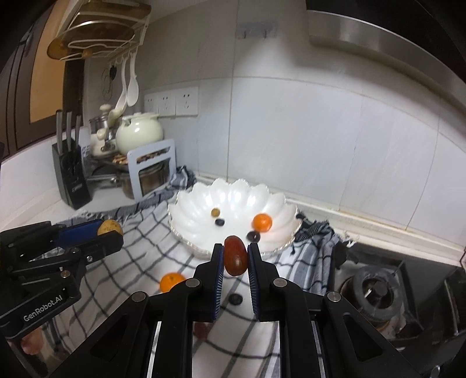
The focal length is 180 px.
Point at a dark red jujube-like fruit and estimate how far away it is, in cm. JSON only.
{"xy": [235, 256], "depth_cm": 11.7}
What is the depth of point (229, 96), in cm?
43.6
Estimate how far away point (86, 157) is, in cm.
53.4
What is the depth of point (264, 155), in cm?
47.5
